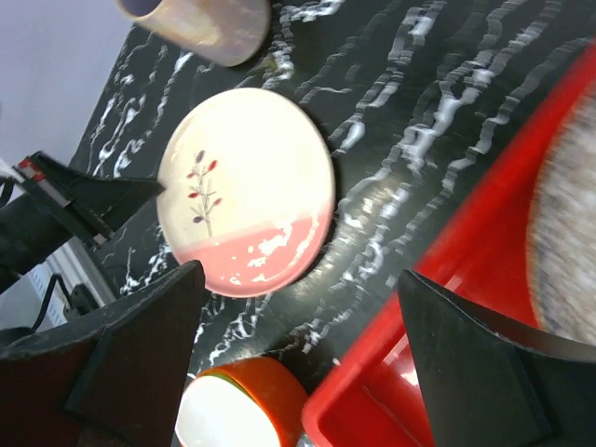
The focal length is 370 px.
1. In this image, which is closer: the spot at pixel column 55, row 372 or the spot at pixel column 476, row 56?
the spot at pixel column 55, row 372
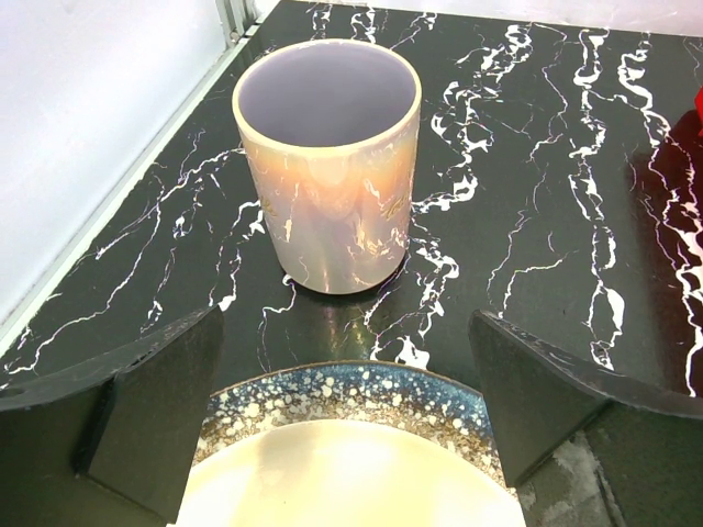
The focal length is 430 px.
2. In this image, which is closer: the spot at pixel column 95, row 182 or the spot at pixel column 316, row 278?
the spot at pixel column 316, row 278
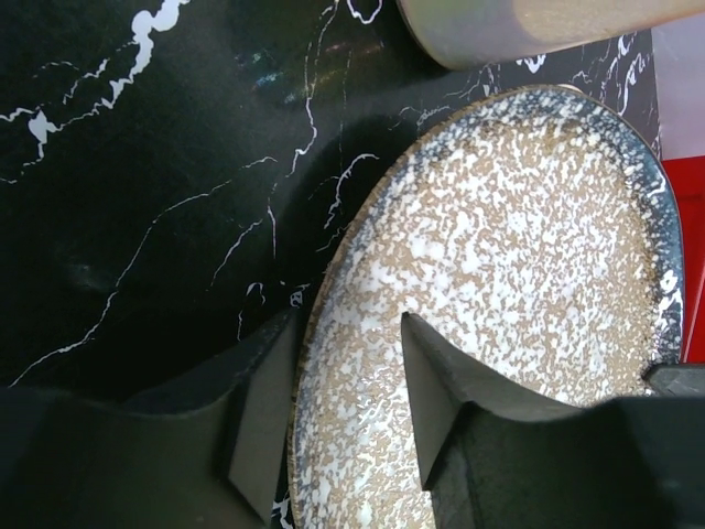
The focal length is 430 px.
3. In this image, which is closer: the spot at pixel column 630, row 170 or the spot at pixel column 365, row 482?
the spot at pixel column 365, row 482
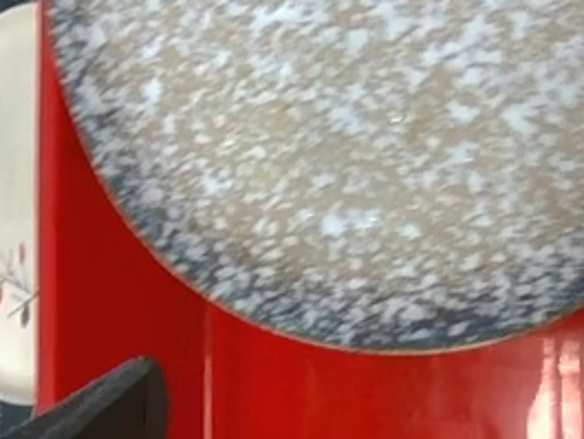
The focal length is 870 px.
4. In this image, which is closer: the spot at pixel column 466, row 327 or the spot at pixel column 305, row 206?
the spot at pixel column 466, row 327
